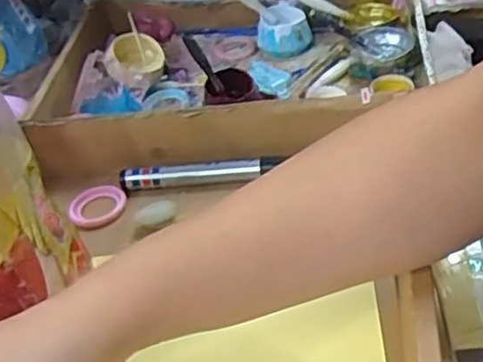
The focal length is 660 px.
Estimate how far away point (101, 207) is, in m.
0.443
